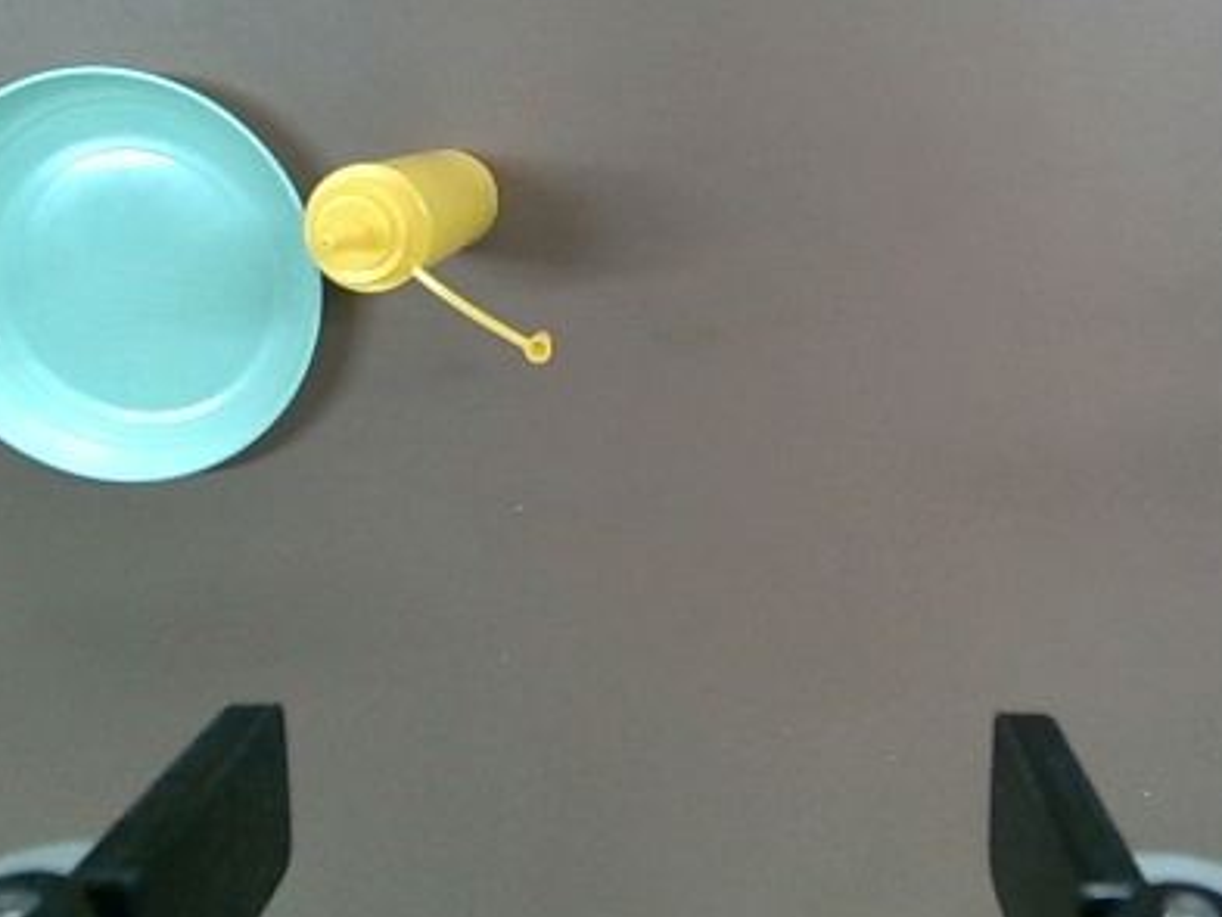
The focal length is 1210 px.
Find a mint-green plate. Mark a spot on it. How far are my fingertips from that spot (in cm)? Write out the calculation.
Where the fingertips would meet: pixel (650, 738), depth ≈ 16.4 cm
Mint-green plate: pixel (110, 271), depth ≈ 58.4 cm
Forward = object depth - fingertip depth = 58.4 - 16.4 = 42.0 cm
Right of the fingertips ≈ -29.1 cm
Down from the fingertips ≈ -7.4 cm
Straight-line distance = sqrt(forward^2 + right^2 + down^2) = sqrt(42.0^2 + (-29.1)^2 + (-7.4)^2) = 51.6 cm
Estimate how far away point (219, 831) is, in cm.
13.0
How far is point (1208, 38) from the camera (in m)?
0.56
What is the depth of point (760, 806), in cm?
63.9
